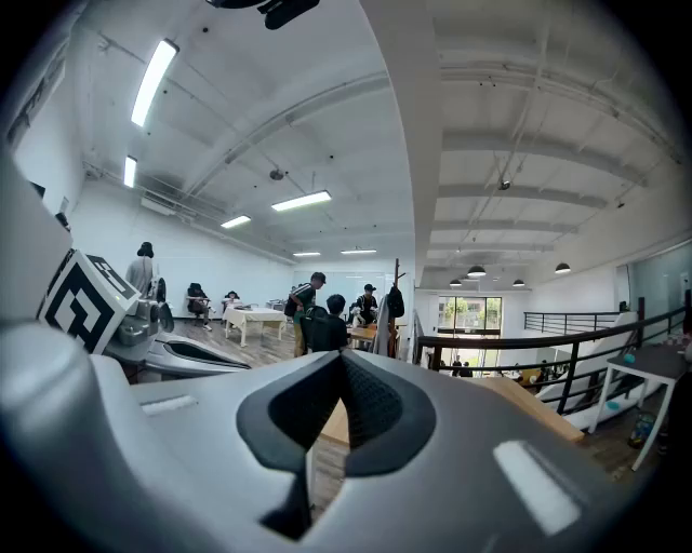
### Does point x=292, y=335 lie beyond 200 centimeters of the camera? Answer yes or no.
yes

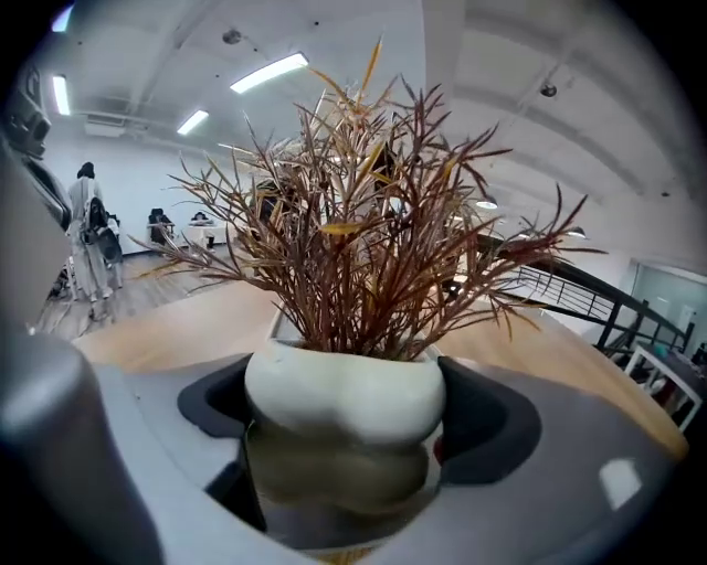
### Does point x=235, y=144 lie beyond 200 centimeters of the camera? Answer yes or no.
yes

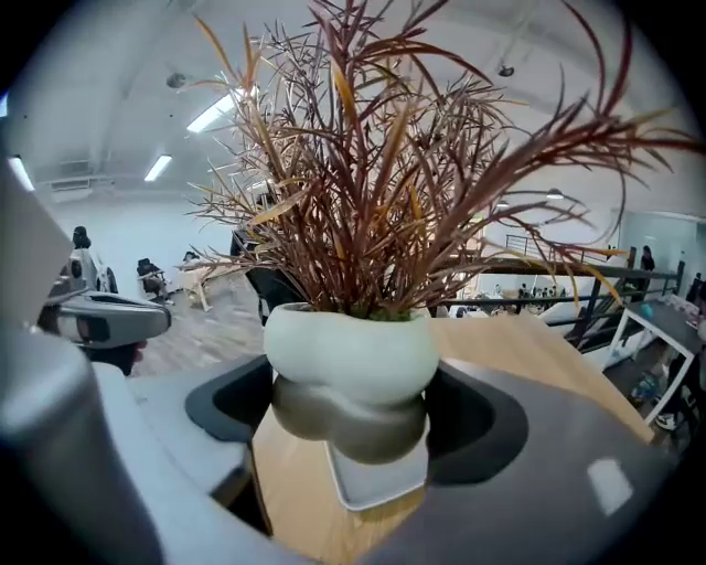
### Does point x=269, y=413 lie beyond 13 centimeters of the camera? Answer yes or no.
yes

